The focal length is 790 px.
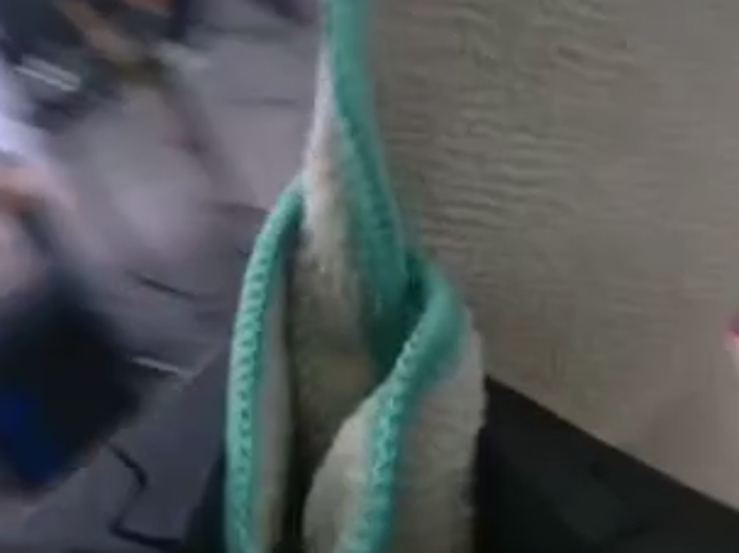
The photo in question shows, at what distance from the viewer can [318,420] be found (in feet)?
0.29

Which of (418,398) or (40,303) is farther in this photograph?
(40,303)

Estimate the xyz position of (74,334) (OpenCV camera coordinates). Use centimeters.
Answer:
(-92.2, 18.3, 236.8)

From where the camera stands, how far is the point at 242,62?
3.25 m

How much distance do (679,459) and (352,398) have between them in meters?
0.06

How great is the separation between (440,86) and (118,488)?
53 millimetres

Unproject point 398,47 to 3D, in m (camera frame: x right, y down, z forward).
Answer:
(0.003, -0.024, 0.084)

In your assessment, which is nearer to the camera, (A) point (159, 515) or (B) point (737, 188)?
(A) point (159, 515)

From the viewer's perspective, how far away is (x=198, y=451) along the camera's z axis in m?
0.07

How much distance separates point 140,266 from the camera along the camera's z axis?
3.12m

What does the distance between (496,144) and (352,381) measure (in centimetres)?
3.2

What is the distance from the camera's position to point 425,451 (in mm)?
82

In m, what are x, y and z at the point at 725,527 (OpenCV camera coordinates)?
(0.027, 0.019, 0.065)

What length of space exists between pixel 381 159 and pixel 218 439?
34mm

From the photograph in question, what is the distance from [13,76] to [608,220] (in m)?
3.10

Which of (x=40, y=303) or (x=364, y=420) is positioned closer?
(x=364, y=420)

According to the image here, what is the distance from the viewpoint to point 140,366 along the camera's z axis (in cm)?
256.5

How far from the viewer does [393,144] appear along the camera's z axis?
88 millimetres

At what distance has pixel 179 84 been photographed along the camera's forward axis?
3.12 meters

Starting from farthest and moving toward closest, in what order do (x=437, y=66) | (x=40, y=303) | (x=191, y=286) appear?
(x=191, y=286), (x=40, y=303), (x=437, y=66)

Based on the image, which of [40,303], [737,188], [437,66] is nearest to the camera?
[437,66]

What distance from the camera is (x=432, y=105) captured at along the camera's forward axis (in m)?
0.09

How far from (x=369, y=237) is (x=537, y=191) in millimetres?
24
